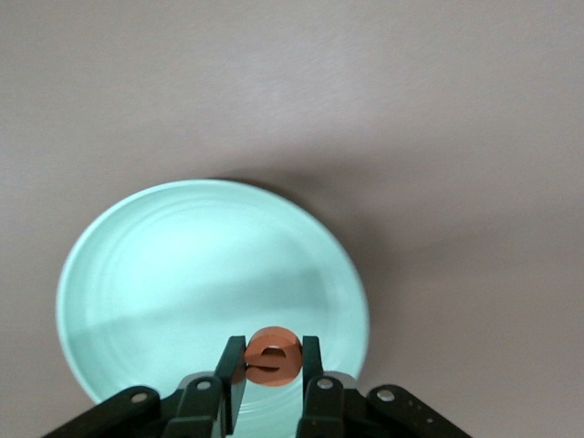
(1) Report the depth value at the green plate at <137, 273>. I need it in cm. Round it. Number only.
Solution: 23
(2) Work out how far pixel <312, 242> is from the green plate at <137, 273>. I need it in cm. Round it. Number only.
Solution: 12
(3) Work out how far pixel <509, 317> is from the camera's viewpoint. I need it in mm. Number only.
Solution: 248
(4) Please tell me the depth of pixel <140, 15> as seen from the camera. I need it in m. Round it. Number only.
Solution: 0.20
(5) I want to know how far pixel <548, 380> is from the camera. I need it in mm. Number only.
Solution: 260
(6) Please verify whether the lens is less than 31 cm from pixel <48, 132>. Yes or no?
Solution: yes
